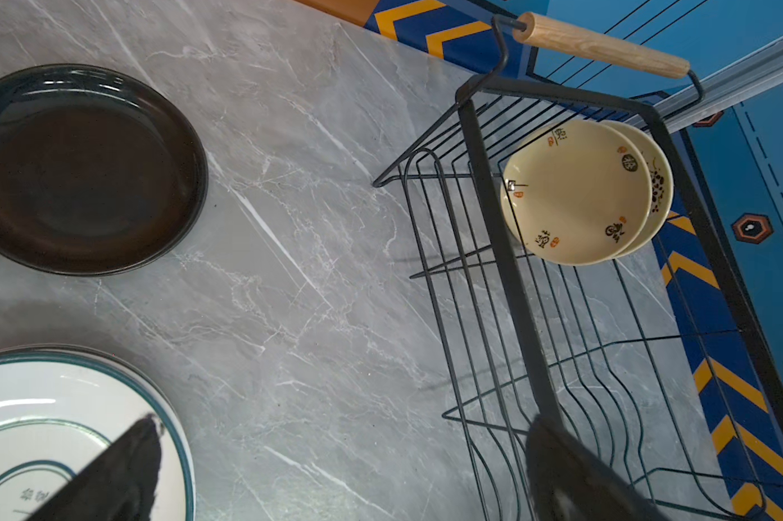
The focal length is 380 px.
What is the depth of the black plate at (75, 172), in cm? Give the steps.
True size ≈ 14.9 cm
Edge pixels: (75, 64), (75, 274)
Size in pixels = 274 - 64 = 210 px
Depth = focal length × true size / size in pixels = 380 × 14.9 / 210 = 27.0 cm
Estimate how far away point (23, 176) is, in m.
0.259
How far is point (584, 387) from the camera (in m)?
0.462
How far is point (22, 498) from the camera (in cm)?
20.0
